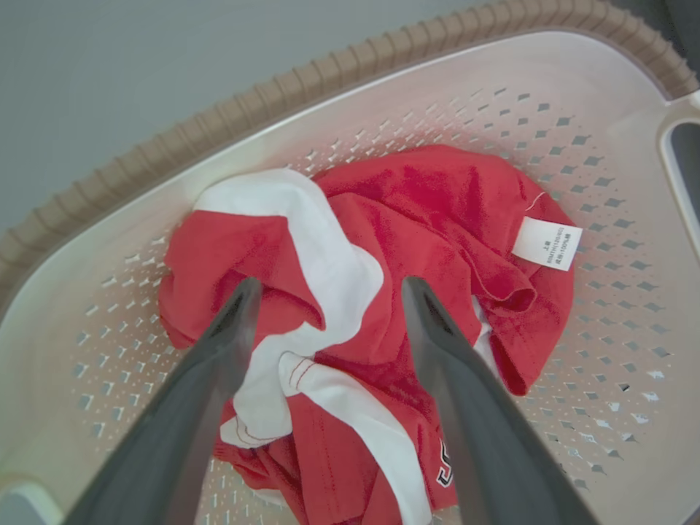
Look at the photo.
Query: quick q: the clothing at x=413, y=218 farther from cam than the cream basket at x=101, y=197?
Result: Yep.
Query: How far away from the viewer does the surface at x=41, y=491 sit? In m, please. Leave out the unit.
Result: 0.120
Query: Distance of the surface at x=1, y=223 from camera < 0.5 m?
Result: Yep.
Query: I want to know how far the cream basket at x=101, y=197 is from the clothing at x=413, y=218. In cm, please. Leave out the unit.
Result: 13.1
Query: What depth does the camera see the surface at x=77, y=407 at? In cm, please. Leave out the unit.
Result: 14.9
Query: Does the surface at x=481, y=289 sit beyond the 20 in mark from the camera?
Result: Nope.
